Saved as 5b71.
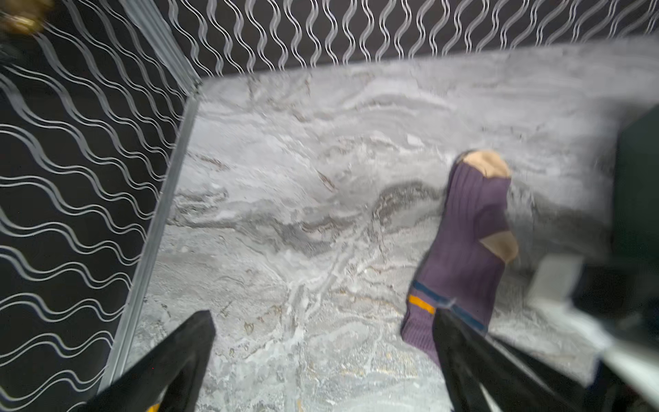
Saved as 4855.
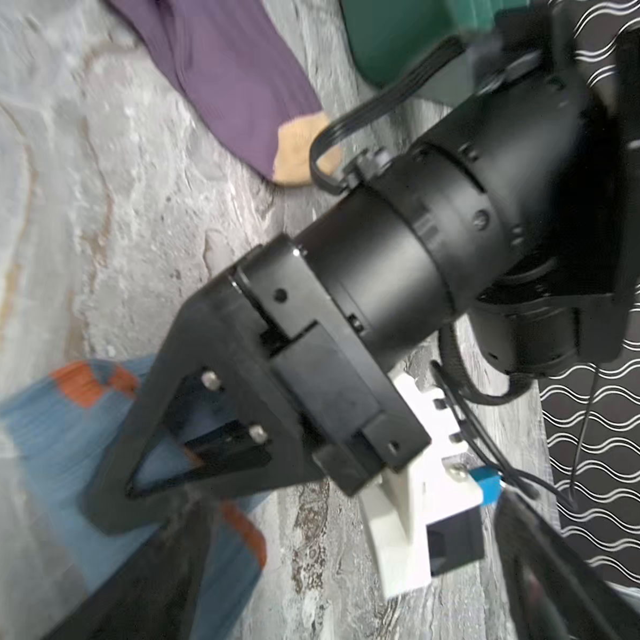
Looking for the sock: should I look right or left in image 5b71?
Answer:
right
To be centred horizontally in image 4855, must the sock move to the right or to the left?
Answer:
right
